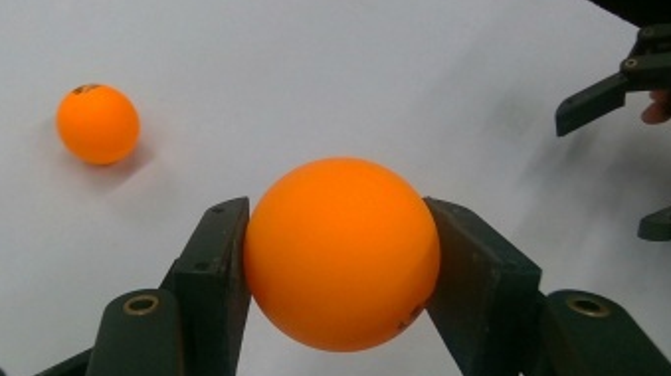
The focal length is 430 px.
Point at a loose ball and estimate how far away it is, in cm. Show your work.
Pixel: (97, 121)
Opposite edges: (97, 84), (97, 165)
Apparent size = 165 - 84 = 81 px
Physical size ≈ 4.0 cm
Distance = focal length * physical size / apparent size = 430 * 4.0 / 81 = 21.2 cm
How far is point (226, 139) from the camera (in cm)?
25.6
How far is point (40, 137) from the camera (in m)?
0.24
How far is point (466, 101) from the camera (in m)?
0.30
